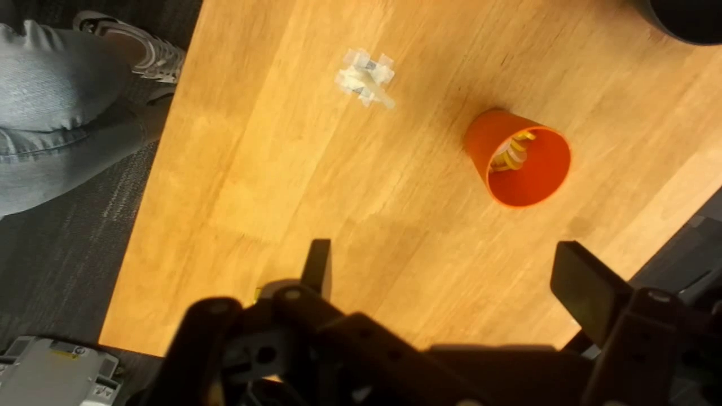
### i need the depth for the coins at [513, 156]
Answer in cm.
It's 39.9 centimeters away.

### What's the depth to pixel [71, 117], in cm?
48.4 centimeters or so.

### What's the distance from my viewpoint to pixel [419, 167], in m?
It's about 0.436 meters away.

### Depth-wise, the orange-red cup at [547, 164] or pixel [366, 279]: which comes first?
The orange-red cup at [547, 164] is the nearer one.

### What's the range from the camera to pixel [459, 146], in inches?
The camera is 16.9 inches from pixel [459, 146].

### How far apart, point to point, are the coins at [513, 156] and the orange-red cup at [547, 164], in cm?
They're about 3.2 centimeters apart.

